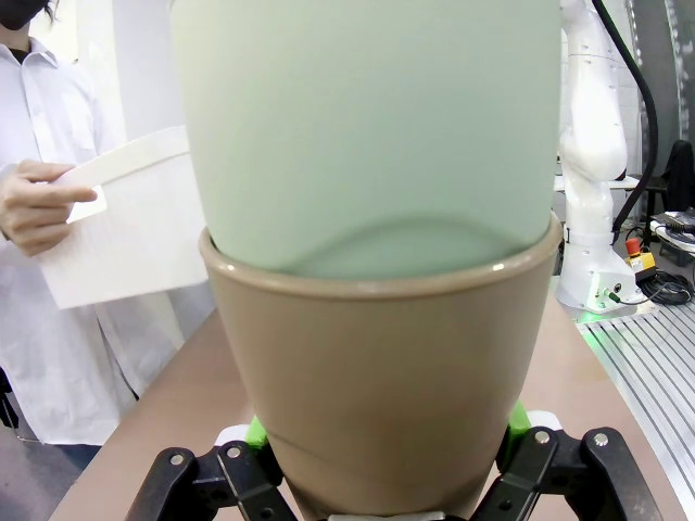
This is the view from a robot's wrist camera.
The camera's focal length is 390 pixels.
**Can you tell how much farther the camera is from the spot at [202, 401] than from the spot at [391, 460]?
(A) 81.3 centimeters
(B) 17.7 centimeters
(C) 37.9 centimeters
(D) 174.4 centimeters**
C

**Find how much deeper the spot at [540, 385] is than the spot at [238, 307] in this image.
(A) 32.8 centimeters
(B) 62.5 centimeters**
A

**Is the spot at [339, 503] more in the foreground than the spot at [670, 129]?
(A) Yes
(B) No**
A

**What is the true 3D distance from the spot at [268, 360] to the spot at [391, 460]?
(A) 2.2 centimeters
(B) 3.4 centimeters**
B

